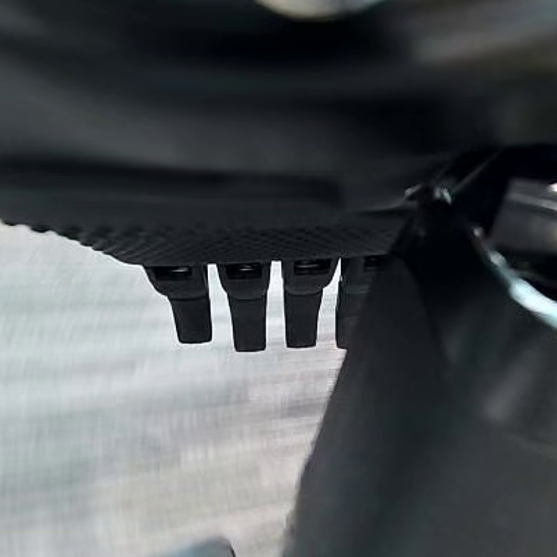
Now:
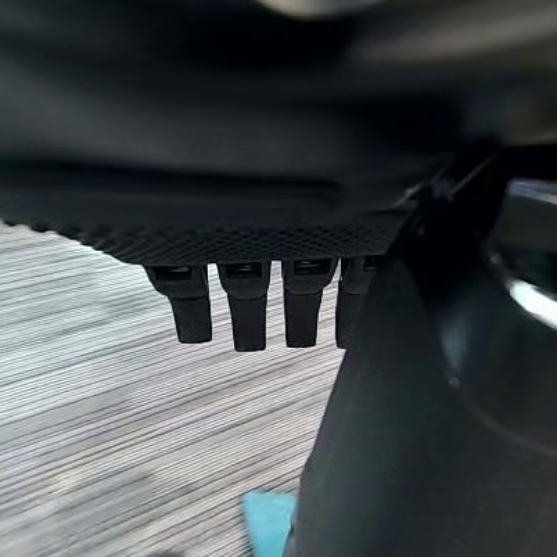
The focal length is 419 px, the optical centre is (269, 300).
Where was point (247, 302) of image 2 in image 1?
on the gripper
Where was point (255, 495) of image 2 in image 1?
hidden
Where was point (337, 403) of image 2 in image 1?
on the gripper
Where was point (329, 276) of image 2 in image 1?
on the gripper
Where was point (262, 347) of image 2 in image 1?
on the gripper
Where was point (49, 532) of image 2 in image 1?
[133, 429]
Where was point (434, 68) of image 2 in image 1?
on the gripper
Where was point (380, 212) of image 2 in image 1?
on the gripper
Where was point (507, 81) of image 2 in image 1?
on the gripper
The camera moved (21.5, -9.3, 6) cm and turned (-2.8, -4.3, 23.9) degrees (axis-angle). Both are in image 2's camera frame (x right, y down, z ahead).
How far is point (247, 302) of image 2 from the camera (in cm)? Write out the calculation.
In image 1: it moves with the camera, so can't triangulate
Depth by eye ≈ 14.8 cm
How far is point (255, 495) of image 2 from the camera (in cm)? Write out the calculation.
In image 1: hidden, so can't triangulate
Depth by eye ≈ 57.0 cm
